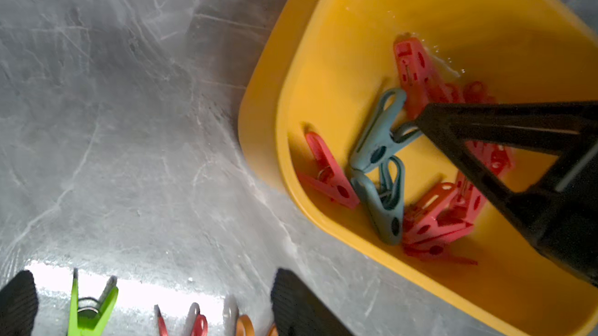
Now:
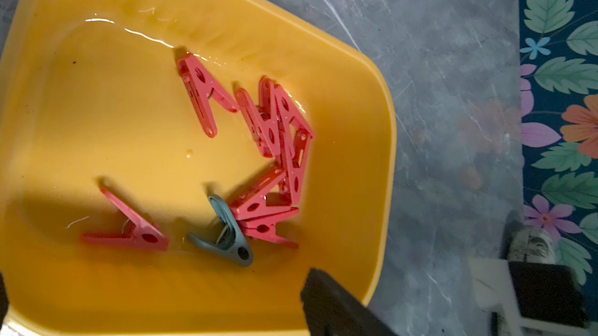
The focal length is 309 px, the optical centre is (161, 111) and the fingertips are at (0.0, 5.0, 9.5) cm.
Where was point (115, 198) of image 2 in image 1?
[322, 145]
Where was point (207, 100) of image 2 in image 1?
[421, 85]
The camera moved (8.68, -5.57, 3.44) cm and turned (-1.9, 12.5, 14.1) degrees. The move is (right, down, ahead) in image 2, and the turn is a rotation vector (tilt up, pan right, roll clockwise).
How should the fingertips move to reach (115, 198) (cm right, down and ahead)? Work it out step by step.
Same point in image 1: (322, 145)
Lens distortion: small
Without the rotation = (322, 145) rotated by (1.9, -12.5, -14.1) degrees = (246, 103)
Disparity in x = 246 − 115 = 131 px
Pixels from centre = 246 − 161 = 85 px
Depth = (focal length × move right − pixels from centre × move ahead) / disparity = (309 × 8.68 − 85 × 3.44) / 131 = (2682.12 − 292.4) / 131 = 2389.72 / 131 = 18.2 cm
Right of the camera ≈ -2.7 cm
Down from the camera ≈ 4.8 cm
Offset = (right, down, depth) − fingertips = (-2.7, 4.8, 18.2) − (0.0, 5.0, 9.5) = (-2.7, -0.2, 8.7) cm
Between the fingers? no
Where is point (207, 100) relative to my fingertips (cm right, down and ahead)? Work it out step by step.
Same point in image 1: (421, 85)
Lens distortion: small
Without the rotation = (421, 85) rotated by (1.9, -12.5, -14.1) degrees = (311, 32)
Disparity in x = 311 − 207 = 104 px
Pixels from centre = 311 − 161 = 150 px
Depth = (focal length × move right − pixels from centre × move ahead) / disparity = (309 × 8.68 − 150 × 3.44) / 104 = (2682.12 − 516) / 104 = 2166.12 / 104 = 20.8 cm
Right of the camera = (x − centre x) × depth / focal length = (207 − 161) × 20.8 / 309 = 3.1 cm
Down from the camera = (y − centre y) × depth / focal length = (100 − 111) × 20.8 / 309 = -0.7 cm
Offset = (right, down, depth) − fingertips = (3.1, -0.7, 20.8) − (0.0, 5.0, 9.5) = (3.1, -5.7, 11.3) cm
Between the fingers? no
